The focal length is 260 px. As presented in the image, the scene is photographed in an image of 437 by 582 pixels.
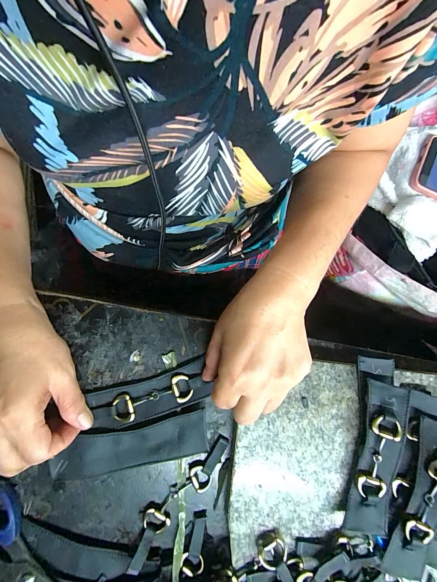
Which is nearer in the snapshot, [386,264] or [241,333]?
[241,333]

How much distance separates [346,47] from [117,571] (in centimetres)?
43.8

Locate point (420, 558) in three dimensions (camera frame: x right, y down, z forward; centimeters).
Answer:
(18.0, 23.8, 22.7)

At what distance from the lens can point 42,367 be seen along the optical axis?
0.663 ft

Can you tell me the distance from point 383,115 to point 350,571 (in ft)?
1.24

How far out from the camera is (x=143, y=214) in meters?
0.27

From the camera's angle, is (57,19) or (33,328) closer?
(57,19)

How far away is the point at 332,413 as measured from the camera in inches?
9.84

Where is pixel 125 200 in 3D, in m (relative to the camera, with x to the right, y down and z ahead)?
(-0.091, -0.088, 0.247)

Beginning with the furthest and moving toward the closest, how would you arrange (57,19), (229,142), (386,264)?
(386,264)
(229,142)
(57,19)

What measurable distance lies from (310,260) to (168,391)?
0.588 feet

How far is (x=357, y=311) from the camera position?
45.4cm

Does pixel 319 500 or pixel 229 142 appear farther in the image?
pixel 319 500

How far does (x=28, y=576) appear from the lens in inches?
8.41

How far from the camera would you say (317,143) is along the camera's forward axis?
20.6cm

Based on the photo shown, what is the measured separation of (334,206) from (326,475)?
10.04 inches

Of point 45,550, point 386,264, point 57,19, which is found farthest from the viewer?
point 386,264

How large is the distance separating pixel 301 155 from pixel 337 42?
68mm

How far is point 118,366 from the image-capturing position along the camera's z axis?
0.826ft

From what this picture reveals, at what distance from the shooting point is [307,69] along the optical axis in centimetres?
15.4

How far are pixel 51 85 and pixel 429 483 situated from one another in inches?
16.98

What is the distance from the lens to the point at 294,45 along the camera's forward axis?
0.14m

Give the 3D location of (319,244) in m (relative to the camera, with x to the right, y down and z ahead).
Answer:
(0.087, -0.040, 0.219)
